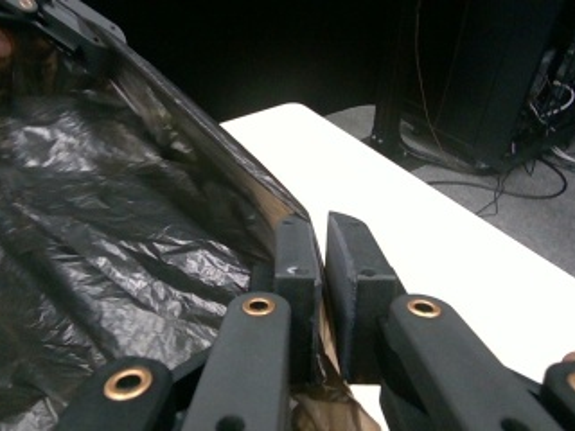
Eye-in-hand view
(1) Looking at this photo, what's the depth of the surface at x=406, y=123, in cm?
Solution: About 175.4 cm.
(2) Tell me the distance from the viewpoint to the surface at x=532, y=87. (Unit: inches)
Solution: About 57.9 in.
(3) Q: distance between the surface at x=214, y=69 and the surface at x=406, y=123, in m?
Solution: About 0.919 m.
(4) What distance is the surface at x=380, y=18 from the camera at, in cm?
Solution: About 150.2 cm.
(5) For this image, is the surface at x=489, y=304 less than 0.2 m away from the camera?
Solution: No.
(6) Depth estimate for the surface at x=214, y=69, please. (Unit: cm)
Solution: About 125.1 cm.
